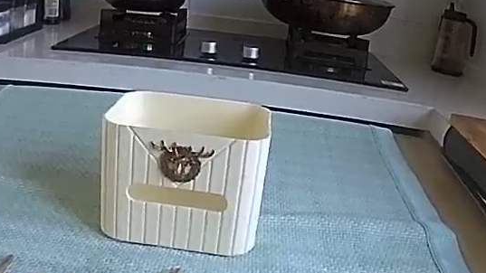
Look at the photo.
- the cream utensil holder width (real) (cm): 15.7
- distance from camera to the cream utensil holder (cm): 51.9
